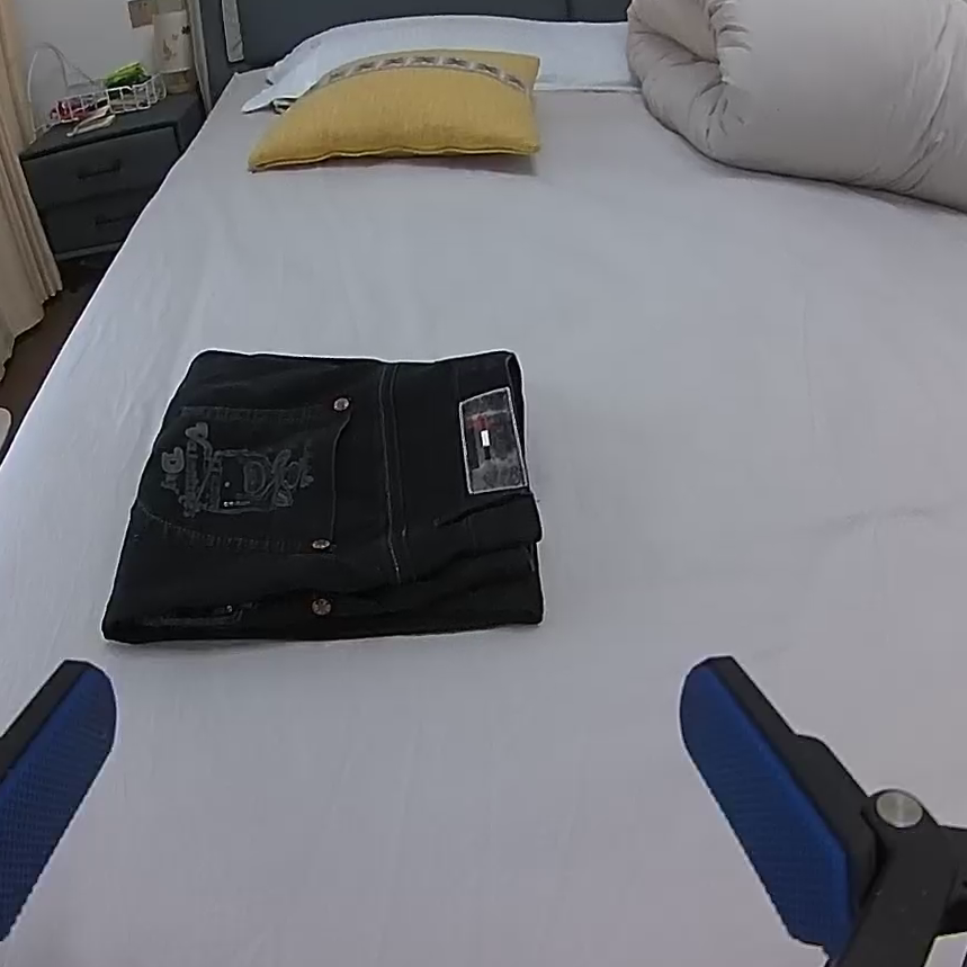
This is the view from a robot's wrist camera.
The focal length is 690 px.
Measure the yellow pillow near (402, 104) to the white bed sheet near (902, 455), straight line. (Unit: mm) 802
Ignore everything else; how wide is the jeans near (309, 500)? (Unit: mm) 242
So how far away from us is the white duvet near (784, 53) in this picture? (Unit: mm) 790
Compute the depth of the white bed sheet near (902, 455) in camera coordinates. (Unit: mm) 452
